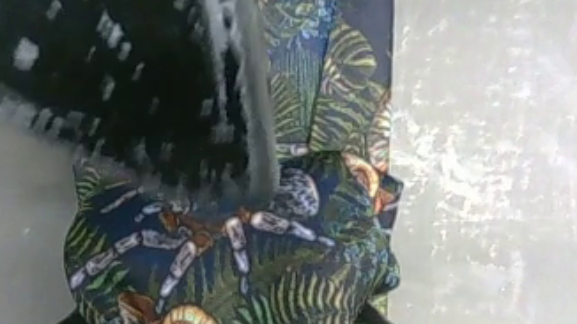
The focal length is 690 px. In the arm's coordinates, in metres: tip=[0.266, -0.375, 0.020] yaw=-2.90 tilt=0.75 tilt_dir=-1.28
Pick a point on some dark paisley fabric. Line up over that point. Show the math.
Dark paisley fabric: pixel (222, 307)
Spot straight below the gripper: (229, 283)
Error right in the picture ~ 0.003 m
Error up in the picture ~ 0.011 m (as if seen from straight overhead; perspective puts the point's pixel below the landing spot)
Picture right, in the arm's axes = (cos(yaw), sin(yaw)) = (cos(-2.90), sin(-2.90)) = (-0.971, -0.239)
Picture up, in the arm's axes = (-sin(yaw), cos(yaw)) = (0.239, -0.971)
Move = error right * picture right + error up * picture up = 0.003 * (-0.971, -0.239) + 0.011 * (0.239, -0.971) = (0.000, -0.011) m
New position = tip + move = (0.266, -0.375) + (0.000, -0.011) = (0.266, -0.386) m
Length of the move = sqrt(0.000**2 + (-0.011)**2) = 0.011 m
Lined up before moving (within 0.02 m)? 0.011 < 0.02, so yes
